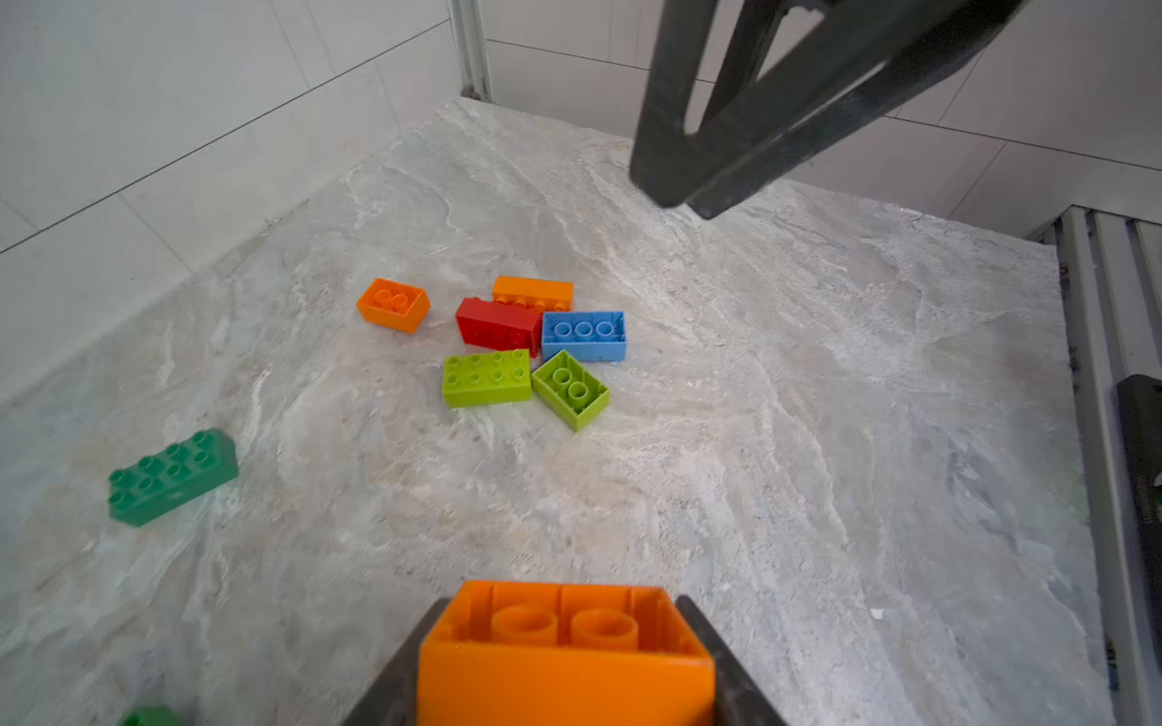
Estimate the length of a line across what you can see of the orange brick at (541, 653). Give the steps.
Physical size ≈ 4.7 cm
Opposite edges: (420, 653), (709, 653)
Size in pixels = 709 - 420 = 289 px
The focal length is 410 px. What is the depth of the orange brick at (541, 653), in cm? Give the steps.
Distance = focal length · physical size / size in pixels = 410 · 4.7 / 289 = 6.7 cm
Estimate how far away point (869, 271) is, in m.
0.35
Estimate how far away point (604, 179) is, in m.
0.44
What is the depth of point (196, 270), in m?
0.39
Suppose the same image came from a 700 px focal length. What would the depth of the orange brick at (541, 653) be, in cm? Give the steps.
Distance = focal length · physical size / size in pixels = 700 · 4.7 / 289 = 11.4 cm
